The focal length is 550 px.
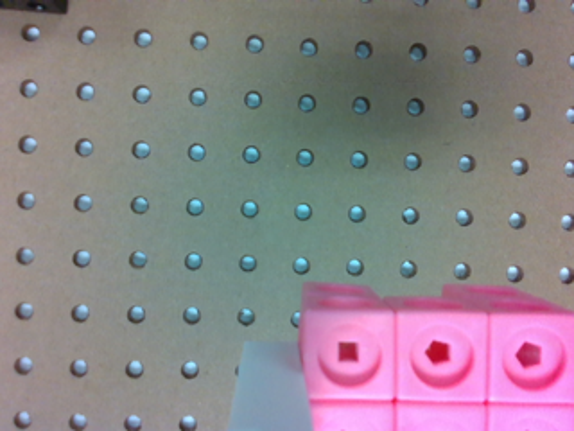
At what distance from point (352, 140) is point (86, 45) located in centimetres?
12.9

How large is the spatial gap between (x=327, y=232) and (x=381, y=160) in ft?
0.14

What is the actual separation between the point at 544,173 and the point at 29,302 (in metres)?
0.25

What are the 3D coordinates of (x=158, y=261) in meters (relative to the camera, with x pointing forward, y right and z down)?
(0.255, -0.060, 0.022)

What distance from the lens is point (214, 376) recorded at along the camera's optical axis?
0.844ft

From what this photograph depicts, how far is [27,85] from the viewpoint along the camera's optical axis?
25.2cm

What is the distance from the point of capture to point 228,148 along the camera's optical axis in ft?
0.84

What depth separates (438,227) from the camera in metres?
0.26

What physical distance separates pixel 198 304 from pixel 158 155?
7.1cm

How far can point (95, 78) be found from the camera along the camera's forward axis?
0.828ft

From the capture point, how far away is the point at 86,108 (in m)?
0.25

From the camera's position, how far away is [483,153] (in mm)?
261

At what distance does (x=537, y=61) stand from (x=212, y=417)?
0.740ft

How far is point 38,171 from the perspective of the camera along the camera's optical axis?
0.827 feet

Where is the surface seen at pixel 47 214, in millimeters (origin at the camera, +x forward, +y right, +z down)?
(253, -110, 0)

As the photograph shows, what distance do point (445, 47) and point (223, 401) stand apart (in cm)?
19.5

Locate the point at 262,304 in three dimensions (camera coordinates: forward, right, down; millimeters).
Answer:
(257, -12, 42)

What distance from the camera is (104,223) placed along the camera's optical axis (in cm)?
25.4
